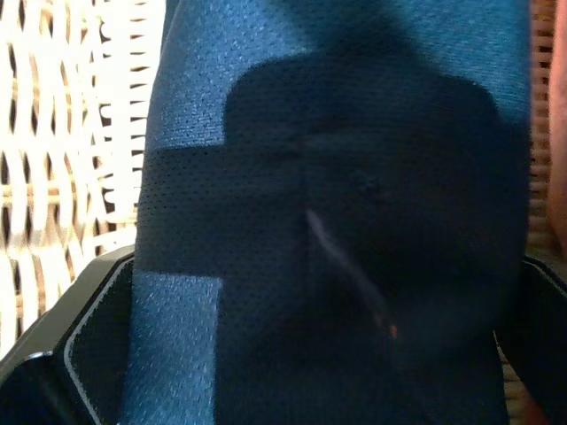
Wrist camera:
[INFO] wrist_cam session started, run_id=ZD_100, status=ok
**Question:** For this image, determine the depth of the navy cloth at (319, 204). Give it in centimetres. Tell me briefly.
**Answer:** The navy cloth at (319, 204) sits about 7.2 centimetres away.

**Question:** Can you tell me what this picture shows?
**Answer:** A close-up of dark blue fabric lying on a pale woven wicker surface, with a shadow across it and black gripper fingers at the lower edges.

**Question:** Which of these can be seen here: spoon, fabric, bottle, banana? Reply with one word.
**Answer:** Fabric

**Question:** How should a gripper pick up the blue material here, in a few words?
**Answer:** Gently pinch a fold and lift.

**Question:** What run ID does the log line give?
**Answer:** ZD_100

